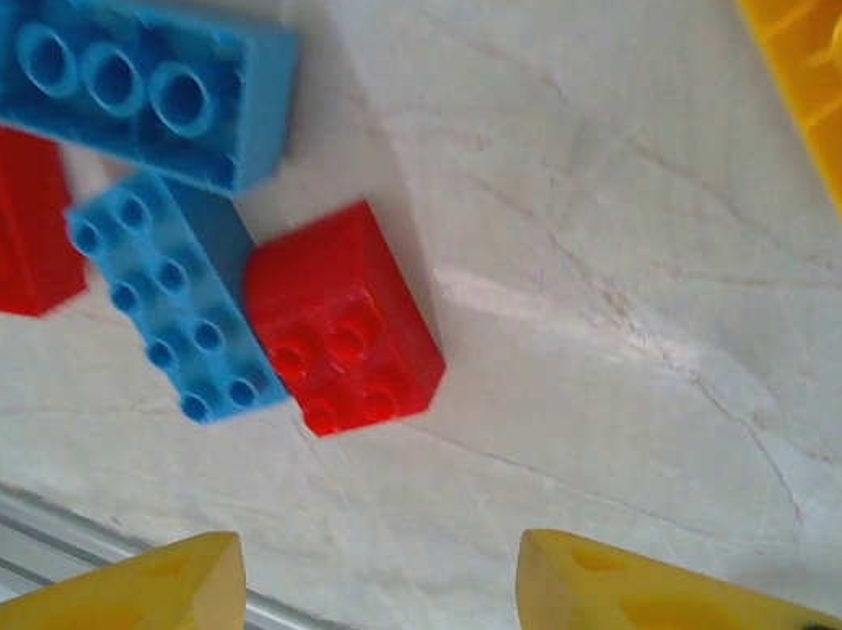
Scanning this photo from bottom to top, which do you reach first, the red lego at 346,319 or the yellow lego at 833,77? the red lego
If I drag the blue lego at 173,297 straight toward the yellow lego at 833,77, which way does it move in the image, left or right? right
A scan reads the image's pixels row by row starting from the bottom. Which does it reach first, the yellow lego at 833,77 or the red lego at 346,319? the red lego
Which is horizontally closer to the image's right edge, the blue lego at 173,297 or the red lego at 346,319? the red lego
If the gripper moves right in the camera's view, relative to the yellow lego at 833,77 is it heading away from it or toward it? toward it
